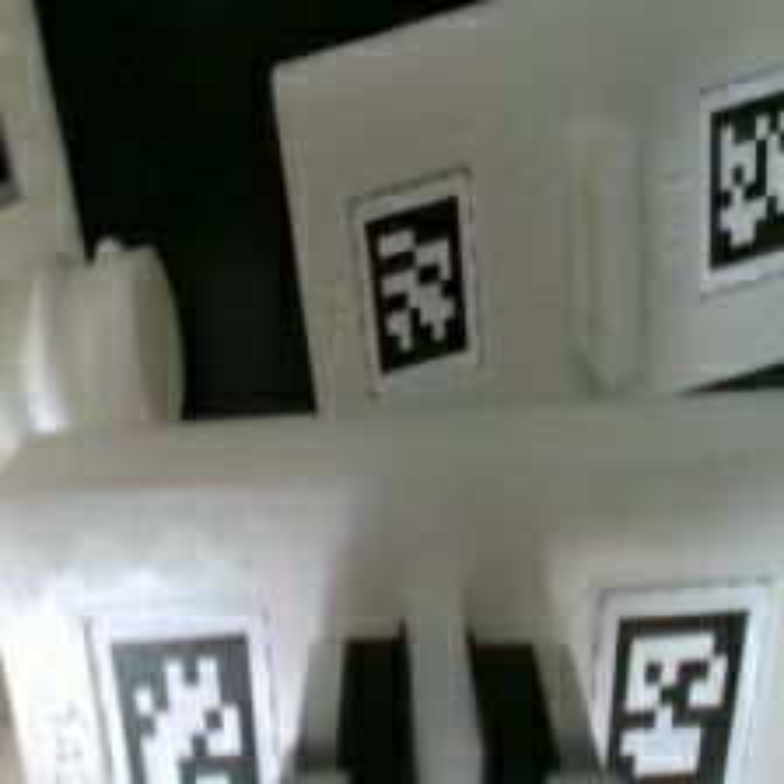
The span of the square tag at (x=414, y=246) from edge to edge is 25 millimetres.
